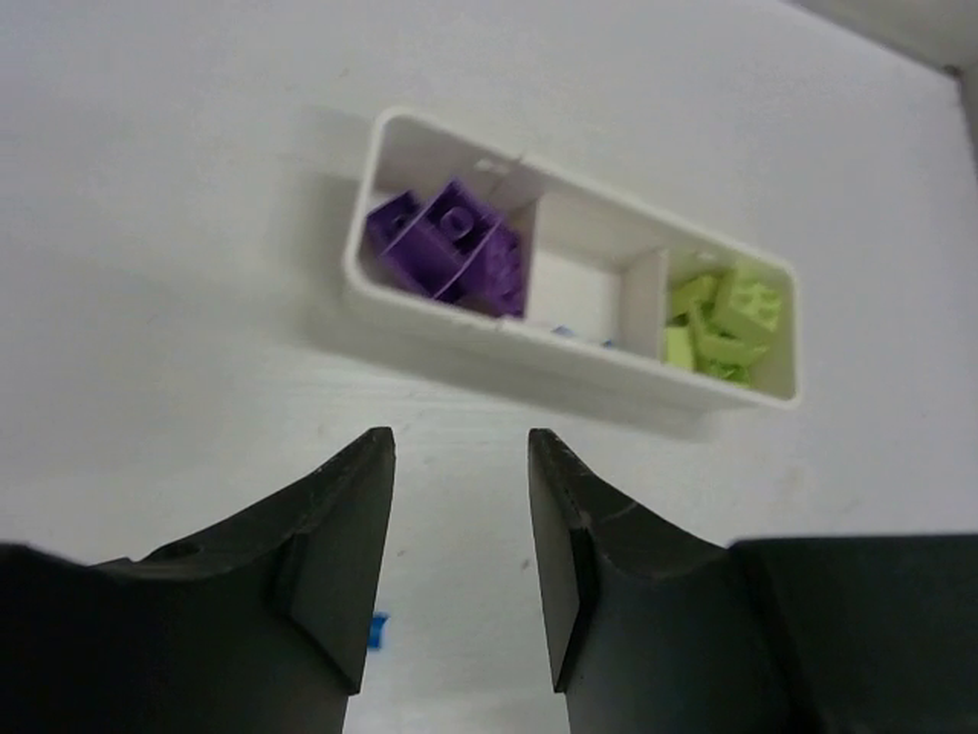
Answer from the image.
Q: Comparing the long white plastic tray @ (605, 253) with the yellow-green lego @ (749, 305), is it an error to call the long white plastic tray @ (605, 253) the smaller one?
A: yes
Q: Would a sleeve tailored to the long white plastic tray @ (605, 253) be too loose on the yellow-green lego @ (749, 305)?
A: yes
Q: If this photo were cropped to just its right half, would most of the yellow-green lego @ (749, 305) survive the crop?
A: yes
